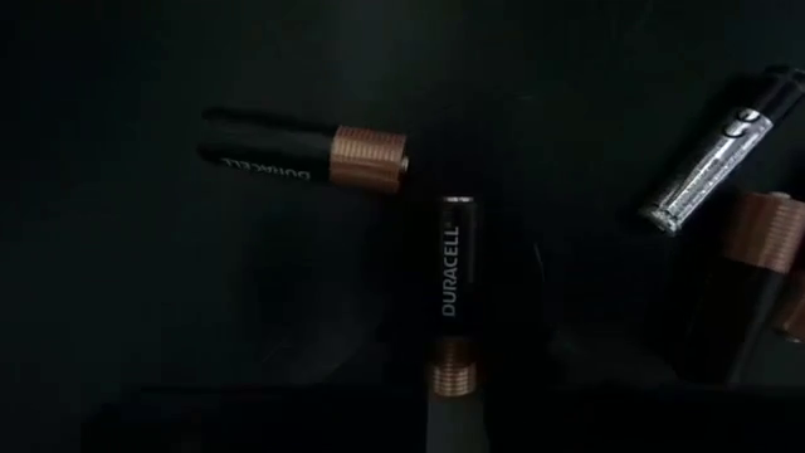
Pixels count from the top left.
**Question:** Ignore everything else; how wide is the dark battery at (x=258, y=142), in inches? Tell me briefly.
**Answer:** Maybe 0.5 inches.

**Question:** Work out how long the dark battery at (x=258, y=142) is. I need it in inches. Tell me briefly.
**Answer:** That's around 1.9 inches.

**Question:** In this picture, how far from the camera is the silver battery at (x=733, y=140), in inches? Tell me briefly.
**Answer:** Depth: 3.6 inches.

